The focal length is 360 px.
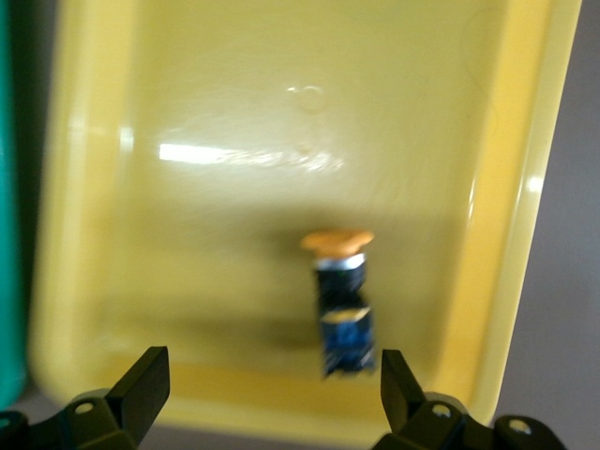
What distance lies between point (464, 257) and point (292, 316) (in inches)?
4.55

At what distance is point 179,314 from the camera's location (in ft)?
0.75

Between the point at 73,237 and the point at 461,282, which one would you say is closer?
the point at 73,237

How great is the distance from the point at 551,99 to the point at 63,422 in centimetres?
27.2

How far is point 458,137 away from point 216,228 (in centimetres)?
16.0

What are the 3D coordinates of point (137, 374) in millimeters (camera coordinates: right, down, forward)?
(-57, 51, 125)

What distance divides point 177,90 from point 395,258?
0.17 m

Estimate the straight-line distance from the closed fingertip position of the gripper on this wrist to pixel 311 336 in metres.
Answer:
0.07

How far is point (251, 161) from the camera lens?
22.1 centimetres

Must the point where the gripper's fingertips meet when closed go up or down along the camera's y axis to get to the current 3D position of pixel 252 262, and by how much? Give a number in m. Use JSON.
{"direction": "up", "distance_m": 0.038}

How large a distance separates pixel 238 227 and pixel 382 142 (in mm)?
103

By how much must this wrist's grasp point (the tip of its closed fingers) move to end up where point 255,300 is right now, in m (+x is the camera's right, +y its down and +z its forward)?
(-0.019, -0.013, 0.065)

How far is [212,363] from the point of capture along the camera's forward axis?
0.23m

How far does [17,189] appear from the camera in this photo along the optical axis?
203 mm

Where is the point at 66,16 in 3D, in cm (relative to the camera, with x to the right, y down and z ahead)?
(-12.1, -10.8, 18.5)

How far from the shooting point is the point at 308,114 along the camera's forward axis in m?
0.22

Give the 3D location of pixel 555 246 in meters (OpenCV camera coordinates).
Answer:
(0.163, 0.013, 0.232)

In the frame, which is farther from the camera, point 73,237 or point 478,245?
point 478,245

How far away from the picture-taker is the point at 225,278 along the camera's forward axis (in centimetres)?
22.7

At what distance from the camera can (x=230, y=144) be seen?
0.22 meters

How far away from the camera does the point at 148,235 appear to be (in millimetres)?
223

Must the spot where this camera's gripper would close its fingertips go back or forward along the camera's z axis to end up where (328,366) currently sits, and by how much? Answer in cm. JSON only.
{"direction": "forward", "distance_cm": 4.0}

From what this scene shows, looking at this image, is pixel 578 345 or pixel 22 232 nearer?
pixel 22 232

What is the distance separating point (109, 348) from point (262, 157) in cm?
15.1

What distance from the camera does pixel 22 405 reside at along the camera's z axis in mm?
234
